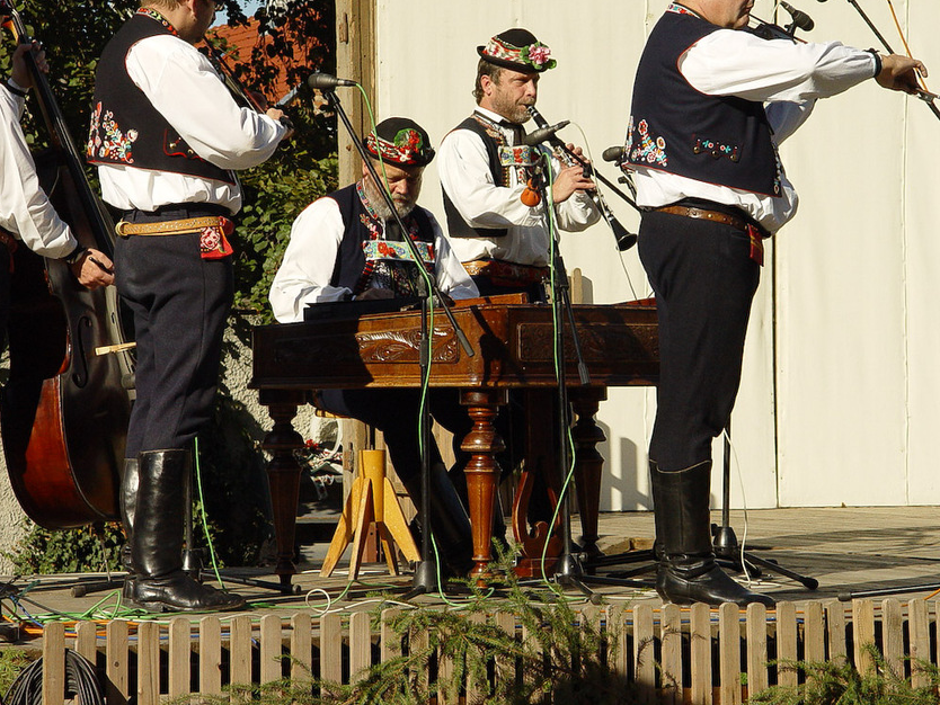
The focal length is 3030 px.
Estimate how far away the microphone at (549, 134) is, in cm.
843.7
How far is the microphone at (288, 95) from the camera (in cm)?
812.9
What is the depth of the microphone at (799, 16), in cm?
935.2
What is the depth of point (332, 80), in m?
8.281
